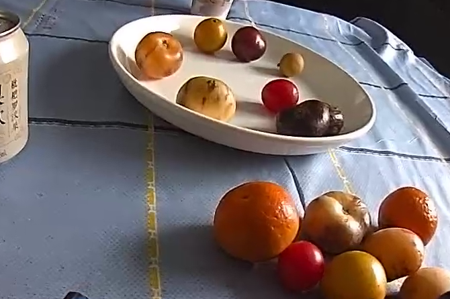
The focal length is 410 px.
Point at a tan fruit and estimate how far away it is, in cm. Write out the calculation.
Position in the image: (396, 247)
Edges: (378, 230), (415, 272)
Size in pixels = √((415 - 378)² + (272 - 230)²) = 56 px
Real size ≈ 3.5 cm
Depth = focal length · real size / size in pixels = 410 · 3.5 / 56 = 25.6 cm
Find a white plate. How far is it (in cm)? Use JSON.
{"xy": [251, 132], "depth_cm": 27.8}
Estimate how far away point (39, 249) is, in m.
0.20
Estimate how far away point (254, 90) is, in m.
0.40
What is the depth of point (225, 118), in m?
0.30
